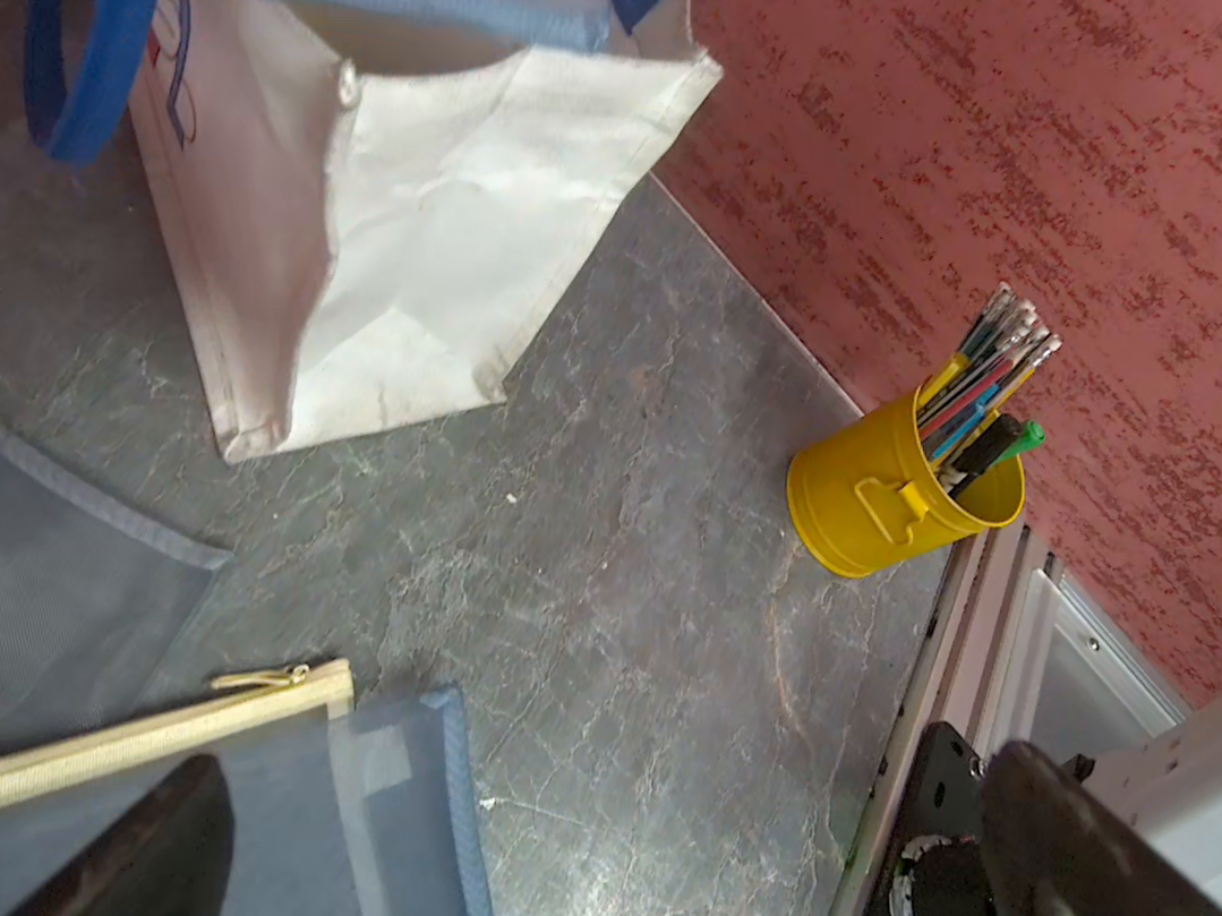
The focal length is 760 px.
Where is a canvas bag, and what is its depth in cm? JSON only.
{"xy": [395, 173], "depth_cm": 24.1}
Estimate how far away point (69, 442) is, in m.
0.336
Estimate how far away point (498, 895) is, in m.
0.341
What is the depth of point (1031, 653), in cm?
57.9
